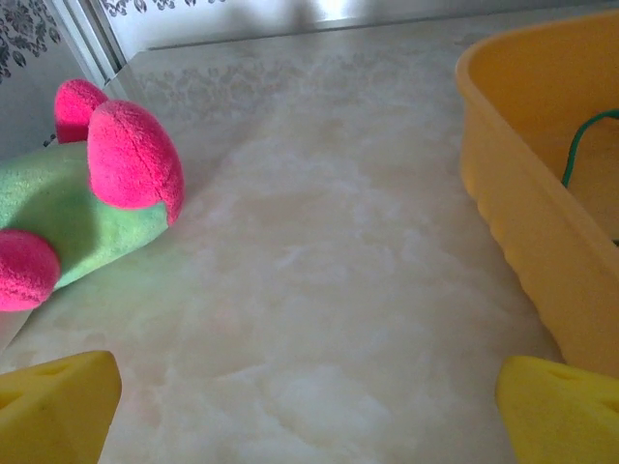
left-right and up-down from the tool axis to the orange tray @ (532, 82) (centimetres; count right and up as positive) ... 11.7, 5.7
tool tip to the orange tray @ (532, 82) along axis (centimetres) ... 14.2
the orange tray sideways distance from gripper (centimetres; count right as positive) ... 11.7
